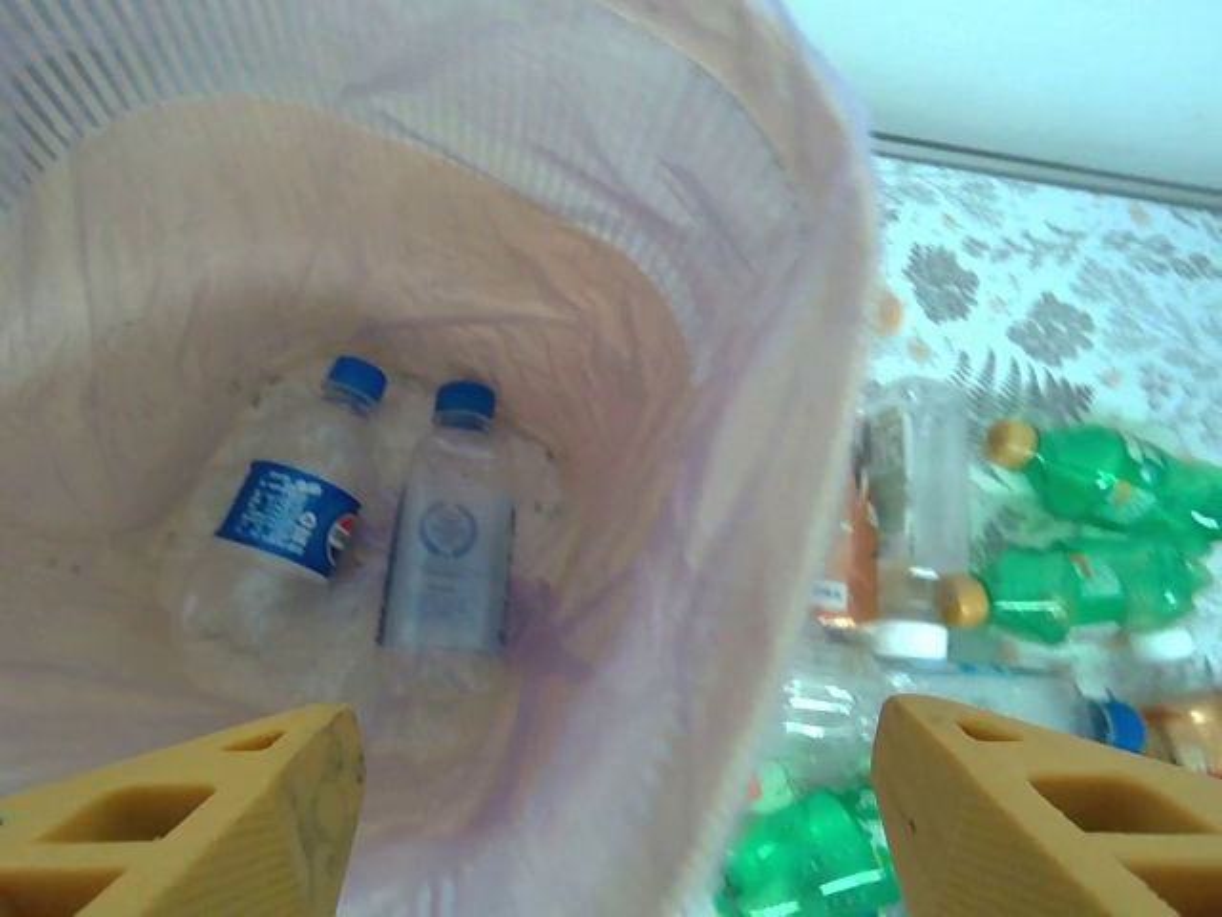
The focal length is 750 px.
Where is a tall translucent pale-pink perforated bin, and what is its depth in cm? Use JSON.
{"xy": [600, 209], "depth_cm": 23.3}
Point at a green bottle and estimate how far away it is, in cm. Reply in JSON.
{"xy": [1096, 476], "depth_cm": 44.9}
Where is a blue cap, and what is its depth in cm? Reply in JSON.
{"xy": [354, 373], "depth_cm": 39.3}
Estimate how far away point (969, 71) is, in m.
0.541
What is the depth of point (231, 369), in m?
0.357
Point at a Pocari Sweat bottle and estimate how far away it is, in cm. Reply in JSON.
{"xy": [447, 577], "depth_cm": 35.3}
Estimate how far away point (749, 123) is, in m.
0.175
